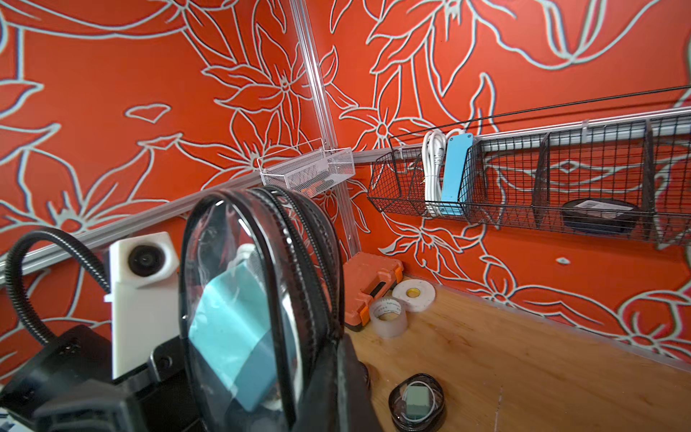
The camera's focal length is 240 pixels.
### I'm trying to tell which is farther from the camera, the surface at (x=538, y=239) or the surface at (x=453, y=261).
Looks like the surface at (x=453, y=261).

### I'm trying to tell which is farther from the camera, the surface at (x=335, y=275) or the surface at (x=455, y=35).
Looks like the surface at (x=455, y=35).

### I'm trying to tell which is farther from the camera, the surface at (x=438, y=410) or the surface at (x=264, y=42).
Looks like the surface at (x=264, y=42).

